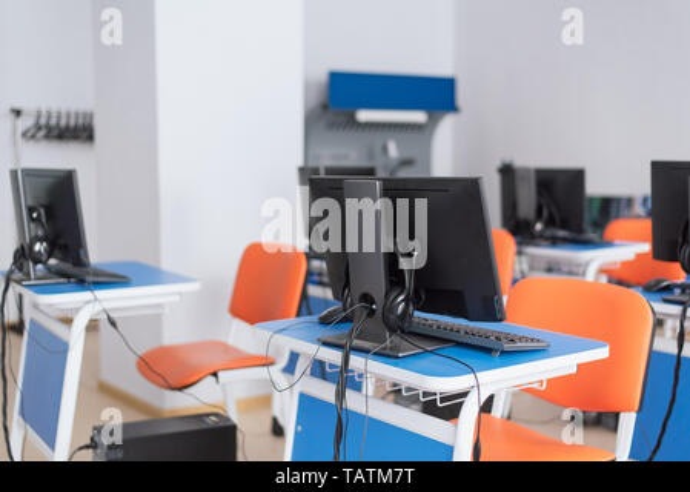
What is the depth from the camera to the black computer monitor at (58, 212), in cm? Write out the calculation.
Edges: (52, 168), (65, 262)
Actual size parallel to the image plane ≈ 33.5 cm
Size in the image = √((65 − 52)² + (262 − 168)²) = 95 px
Focal length ≈ 790 px
Distance = focal length × actual size / size in the image = 790 × 33.5 / 95 = 278.6 cm
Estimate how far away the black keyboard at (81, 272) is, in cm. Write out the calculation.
Edges: (45, 268), (130, 280)
Actual size parallel to the image plane ≈ 30.0 cm
Size in the image = √((130 − 45)² + (280 − 268)²) = 86 px
Distance = focal length × actual size / size in the image = 790 × 30.0 / 86 = 275.6 cm
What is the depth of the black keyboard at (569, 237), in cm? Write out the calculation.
Edges: (537, 235), (601, 239)
Actual size parallel to the image plane ≈ 33.3 cm
Size in the image = √((601 − 537)² + (239 − 235)²) = 64 px
Distance = focal length × actual size / size in the image = 790 × 33.3 / 64 = 411.0 cm
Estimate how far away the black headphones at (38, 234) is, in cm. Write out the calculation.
Edges: (38, 205), (39, 264)
Actual size parallel to the image plane ≈ 20.6 cm
Size in the image = √((39 − 38)² + (264 − 205)²) = 59 px
Distance = focal length × actual size / size in the image = 790 × 20.6 / 59 = 275.8 cm
